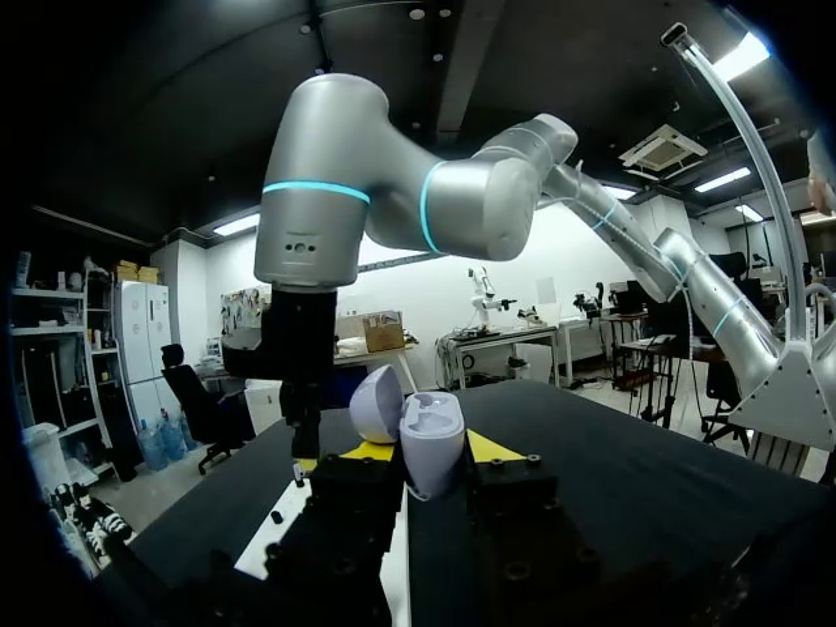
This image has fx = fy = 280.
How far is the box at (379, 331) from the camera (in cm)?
255.7
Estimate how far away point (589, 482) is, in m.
0.231
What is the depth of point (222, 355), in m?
0.191
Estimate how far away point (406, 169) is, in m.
0.206
